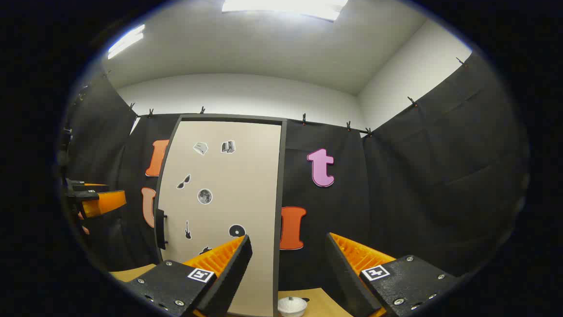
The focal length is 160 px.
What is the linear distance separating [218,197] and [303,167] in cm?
71.6

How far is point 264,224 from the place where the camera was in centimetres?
38.7

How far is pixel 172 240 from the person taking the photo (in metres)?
0.322

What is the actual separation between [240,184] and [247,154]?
10.6cm

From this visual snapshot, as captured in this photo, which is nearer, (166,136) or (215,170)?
(215,170)

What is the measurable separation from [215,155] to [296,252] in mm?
824

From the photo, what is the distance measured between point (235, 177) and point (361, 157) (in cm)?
102.5

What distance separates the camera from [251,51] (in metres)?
1.527

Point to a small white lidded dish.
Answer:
(292,307)

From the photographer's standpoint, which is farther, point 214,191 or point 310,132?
point 310,132

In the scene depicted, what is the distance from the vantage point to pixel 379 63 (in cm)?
144.5

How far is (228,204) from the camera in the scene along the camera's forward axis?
1.310ft

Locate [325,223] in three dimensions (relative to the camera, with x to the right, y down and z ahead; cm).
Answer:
(28.7, 48.5, 91.5)

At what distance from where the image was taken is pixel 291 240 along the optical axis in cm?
83.7

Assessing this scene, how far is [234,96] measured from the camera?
1719 millimetres

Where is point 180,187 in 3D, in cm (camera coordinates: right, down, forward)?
(-30.9, 9.7, 39.6)

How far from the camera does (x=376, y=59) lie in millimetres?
1394

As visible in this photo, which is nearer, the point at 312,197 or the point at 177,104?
the point at 312,197
